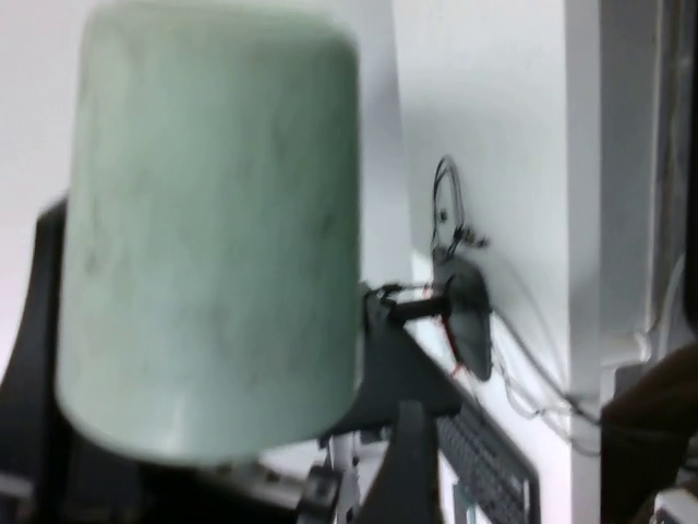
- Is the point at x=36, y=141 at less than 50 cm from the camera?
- No
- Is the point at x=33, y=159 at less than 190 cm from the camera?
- Yes
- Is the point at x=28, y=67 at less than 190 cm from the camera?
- Yes
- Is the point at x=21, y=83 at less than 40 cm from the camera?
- No
